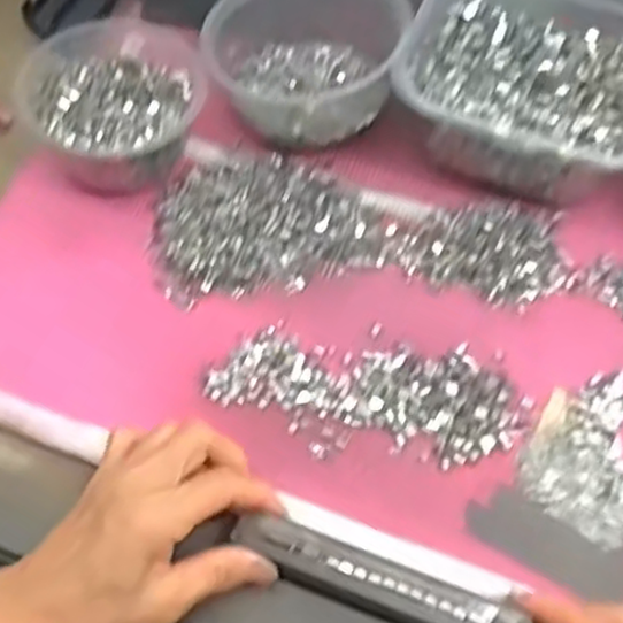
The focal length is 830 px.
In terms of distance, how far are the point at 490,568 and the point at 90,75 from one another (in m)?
0.39

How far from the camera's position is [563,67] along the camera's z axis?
1.942 ft

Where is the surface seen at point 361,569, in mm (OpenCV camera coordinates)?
(24, 126, 406)

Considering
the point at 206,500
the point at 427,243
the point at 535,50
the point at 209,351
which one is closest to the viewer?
the point at 206,500

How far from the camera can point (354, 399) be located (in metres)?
0.47

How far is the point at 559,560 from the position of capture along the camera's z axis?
0.43 metres

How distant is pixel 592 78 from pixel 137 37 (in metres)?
0.33

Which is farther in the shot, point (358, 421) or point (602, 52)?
point (602, 52)

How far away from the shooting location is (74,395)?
0.46 metres

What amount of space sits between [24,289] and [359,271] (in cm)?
20.1

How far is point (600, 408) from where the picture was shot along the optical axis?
1.570ft

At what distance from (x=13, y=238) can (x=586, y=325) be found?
1.153ft

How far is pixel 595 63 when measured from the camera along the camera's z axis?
585 mm

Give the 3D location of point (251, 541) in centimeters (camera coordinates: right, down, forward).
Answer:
(-3.0, 11.4, 41.0)

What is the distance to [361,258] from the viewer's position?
525mm

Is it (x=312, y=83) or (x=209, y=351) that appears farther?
(x=312, y=83)

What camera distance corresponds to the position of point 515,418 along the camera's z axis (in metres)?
0.47

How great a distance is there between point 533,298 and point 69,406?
0.930ft

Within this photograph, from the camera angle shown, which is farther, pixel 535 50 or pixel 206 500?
pixel 535 50

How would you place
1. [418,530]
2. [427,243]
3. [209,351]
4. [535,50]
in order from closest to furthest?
[418,530], [209,351], [427,243], [535,50]

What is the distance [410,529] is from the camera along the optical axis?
43.4 centimetres

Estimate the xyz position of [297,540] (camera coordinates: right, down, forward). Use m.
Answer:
(-0.007, 0.114, 0.413)
